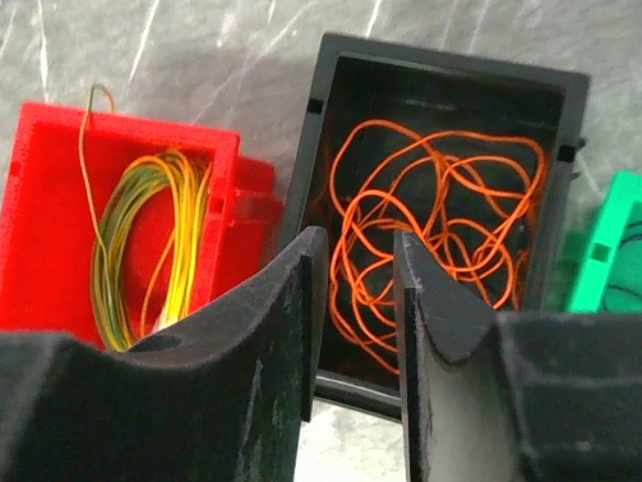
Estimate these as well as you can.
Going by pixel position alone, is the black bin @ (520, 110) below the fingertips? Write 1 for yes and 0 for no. 0
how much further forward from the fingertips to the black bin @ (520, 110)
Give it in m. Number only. 0.120
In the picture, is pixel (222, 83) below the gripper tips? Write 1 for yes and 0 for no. 0
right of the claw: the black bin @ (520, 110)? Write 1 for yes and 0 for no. 1
